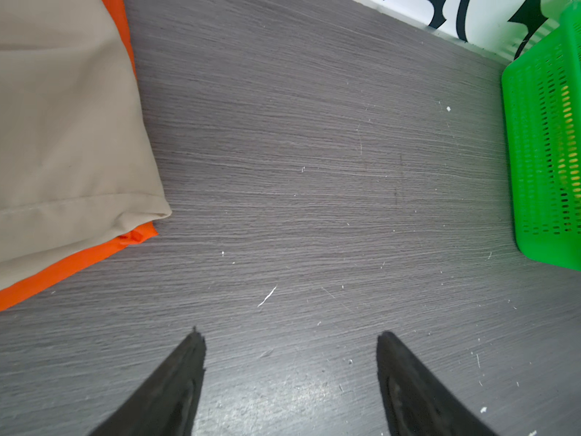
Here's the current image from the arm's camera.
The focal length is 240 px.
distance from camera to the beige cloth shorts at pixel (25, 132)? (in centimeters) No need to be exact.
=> 13
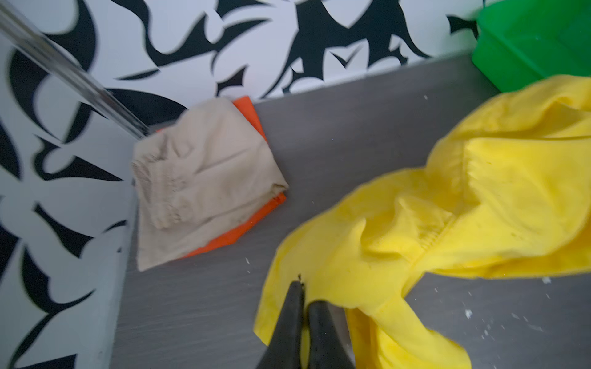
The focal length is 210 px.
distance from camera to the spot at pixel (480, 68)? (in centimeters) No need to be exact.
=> 51
